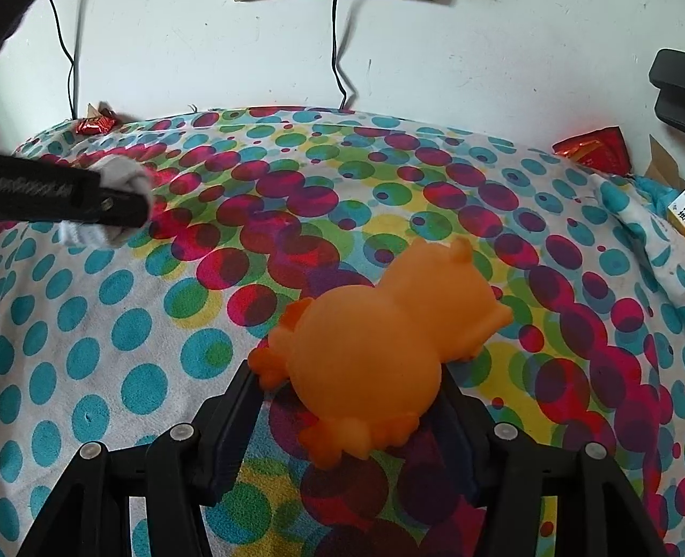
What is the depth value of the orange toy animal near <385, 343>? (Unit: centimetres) 8.7 cm
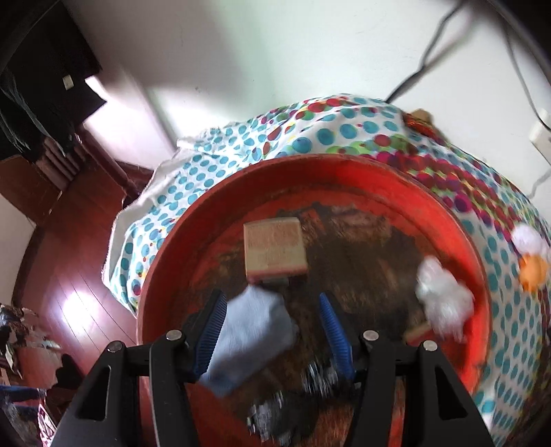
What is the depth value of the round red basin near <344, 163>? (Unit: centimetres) 20.1 cm
